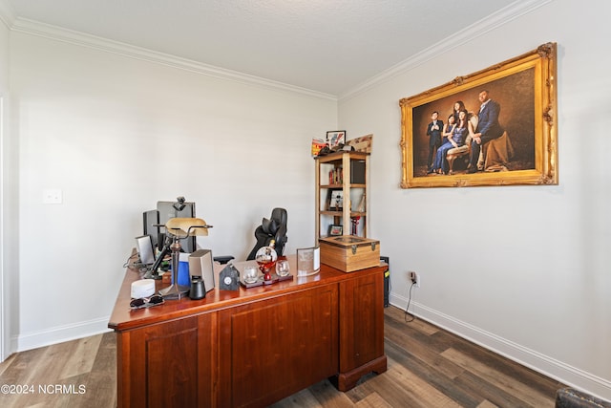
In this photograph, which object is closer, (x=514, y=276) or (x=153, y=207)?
(x=514, y=276)

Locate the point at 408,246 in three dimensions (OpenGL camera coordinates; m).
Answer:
(1.07, -0.45, -2.75)

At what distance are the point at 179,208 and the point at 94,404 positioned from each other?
49.0 inches

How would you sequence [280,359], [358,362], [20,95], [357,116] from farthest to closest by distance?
[357,116], [20,95], [358,362], [280,359]

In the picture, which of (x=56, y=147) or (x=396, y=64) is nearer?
(x=56, y=147)

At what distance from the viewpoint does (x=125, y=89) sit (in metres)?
2.44

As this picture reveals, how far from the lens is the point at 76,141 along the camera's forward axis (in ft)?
7.41

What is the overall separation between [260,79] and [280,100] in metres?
0.34

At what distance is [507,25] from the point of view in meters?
1.94

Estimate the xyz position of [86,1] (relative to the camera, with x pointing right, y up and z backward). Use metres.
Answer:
(-1.54, 1.42, -1.85)

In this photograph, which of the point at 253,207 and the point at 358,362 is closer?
the point at 358,362

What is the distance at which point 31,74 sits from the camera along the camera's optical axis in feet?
6.95

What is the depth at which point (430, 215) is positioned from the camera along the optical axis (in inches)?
99.2

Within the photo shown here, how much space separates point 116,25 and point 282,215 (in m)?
2.03

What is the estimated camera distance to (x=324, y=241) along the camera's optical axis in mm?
1798

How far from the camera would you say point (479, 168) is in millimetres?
2111

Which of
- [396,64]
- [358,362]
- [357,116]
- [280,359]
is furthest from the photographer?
[357,116]

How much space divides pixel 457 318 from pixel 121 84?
3698 mm

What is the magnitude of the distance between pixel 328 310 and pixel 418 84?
2302mm

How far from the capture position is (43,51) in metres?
2.15

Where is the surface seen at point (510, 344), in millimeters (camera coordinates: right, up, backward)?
(1537, -1053, -1971)

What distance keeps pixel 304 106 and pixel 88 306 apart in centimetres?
311

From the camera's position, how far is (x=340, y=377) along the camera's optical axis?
63.7 inches
